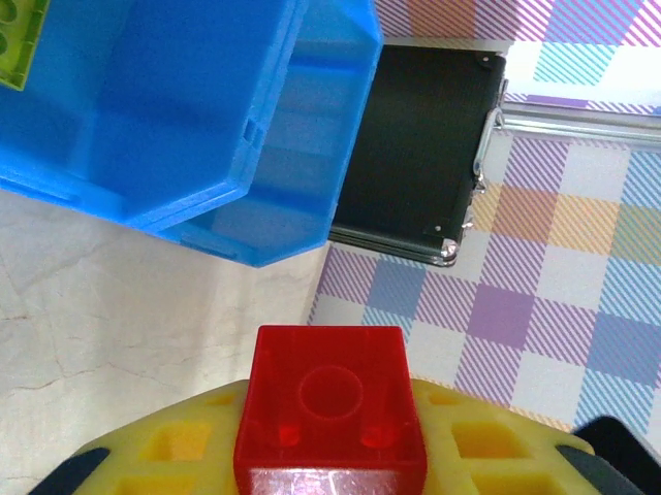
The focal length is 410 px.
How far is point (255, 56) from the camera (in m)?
0.215
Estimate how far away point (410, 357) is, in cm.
66.5
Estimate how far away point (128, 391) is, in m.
0.334
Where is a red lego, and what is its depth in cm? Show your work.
Location: (328, 427)
Edges: (244, 410), (415, 410)
Size in pixels = 415 - 244 = 171 px
Real size ≈ 3.0 cm
Depth = focal length * real size / size in pixels = 410 * 3.0 / 171 = 7.2 cm
